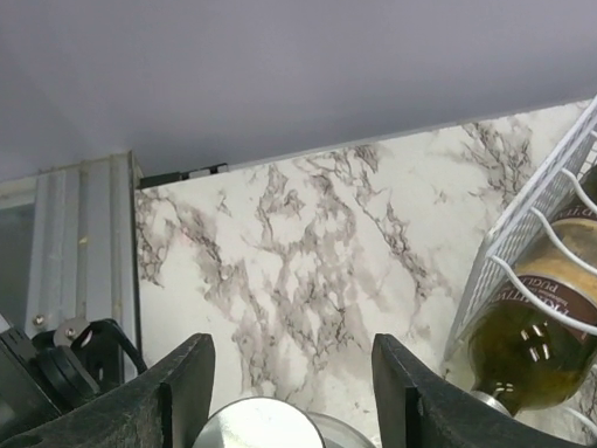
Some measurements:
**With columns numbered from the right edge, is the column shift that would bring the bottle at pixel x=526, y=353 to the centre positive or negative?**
positive

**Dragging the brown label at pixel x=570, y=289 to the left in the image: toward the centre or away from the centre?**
toward the centre

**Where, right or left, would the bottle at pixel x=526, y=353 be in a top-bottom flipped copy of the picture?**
right

